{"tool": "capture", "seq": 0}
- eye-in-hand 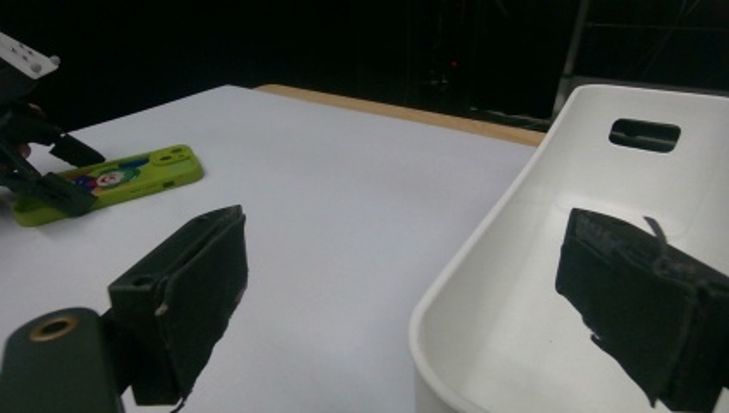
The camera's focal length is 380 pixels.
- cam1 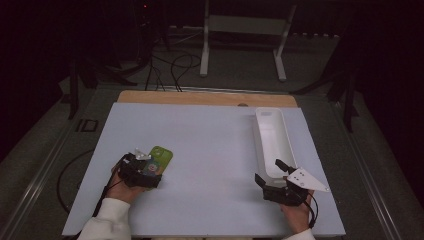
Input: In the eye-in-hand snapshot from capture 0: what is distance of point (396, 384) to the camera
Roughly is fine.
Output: Looks like 0.18m.
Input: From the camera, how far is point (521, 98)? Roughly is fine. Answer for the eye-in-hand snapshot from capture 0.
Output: It's roughly 2.05m from the lens.
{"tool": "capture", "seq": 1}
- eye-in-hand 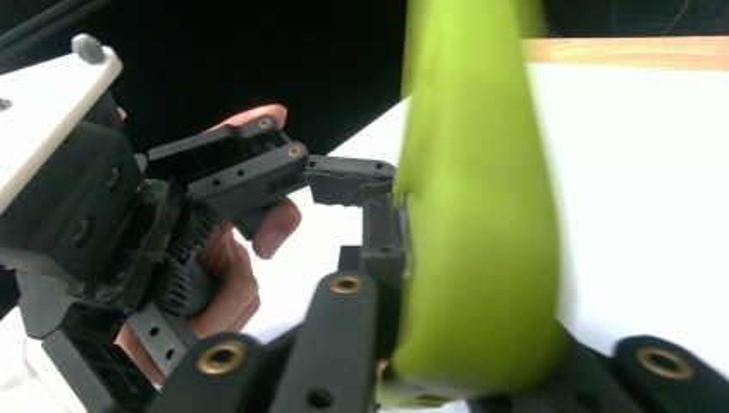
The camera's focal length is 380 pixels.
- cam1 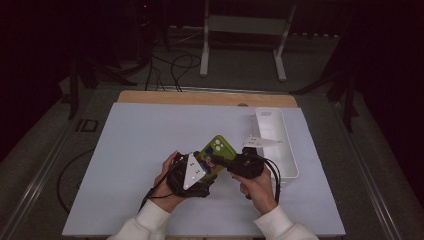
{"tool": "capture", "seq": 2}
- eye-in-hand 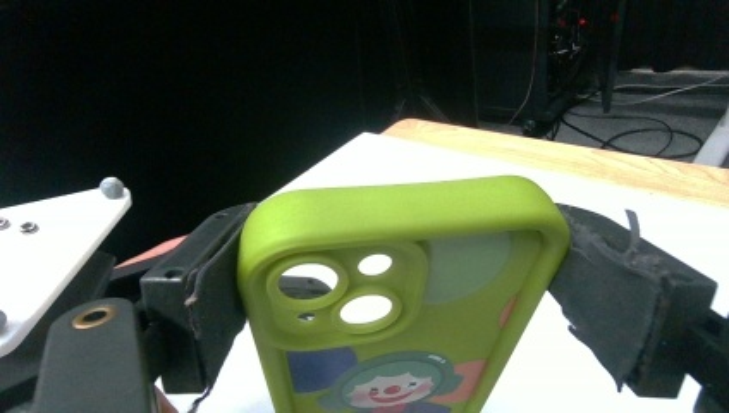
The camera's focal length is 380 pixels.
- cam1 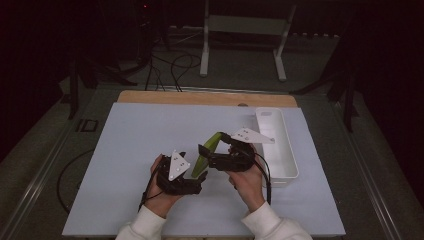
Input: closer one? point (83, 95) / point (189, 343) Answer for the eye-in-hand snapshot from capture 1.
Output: Point (83, 95).
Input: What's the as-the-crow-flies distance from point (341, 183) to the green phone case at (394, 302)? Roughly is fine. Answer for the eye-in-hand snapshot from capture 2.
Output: It's about 0.43m.
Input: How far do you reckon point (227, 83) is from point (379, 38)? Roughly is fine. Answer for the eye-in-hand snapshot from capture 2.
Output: Looks like 0.67m.
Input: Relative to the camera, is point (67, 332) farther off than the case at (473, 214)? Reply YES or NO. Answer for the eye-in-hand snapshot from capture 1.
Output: YES
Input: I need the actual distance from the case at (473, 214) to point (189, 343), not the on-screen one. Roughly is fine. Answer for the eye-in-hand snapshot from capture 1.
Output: Around 0.11m.
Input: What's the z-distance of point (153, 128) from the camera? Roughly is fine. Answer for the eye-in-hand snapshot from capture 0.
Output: 0.50m.
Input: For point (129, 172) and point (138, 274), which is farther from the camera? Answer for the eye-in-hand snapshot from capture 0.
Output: Point (129, 172) sits farther back.
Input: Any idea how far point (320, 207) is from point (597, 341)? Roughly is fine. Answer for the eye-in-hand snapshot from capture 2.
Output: Roughly 0.06m.
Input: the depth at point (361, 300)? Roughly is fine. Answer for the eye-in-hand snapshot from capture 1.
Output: I'd say 0.07m.
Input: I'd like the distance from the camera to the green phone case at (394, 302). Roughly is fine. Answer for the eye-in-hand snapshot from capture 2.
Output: About 0.08m from the camera.
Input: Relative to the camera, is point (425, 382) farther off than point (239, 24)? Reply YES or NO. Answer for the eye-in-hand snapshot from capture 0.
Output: NO
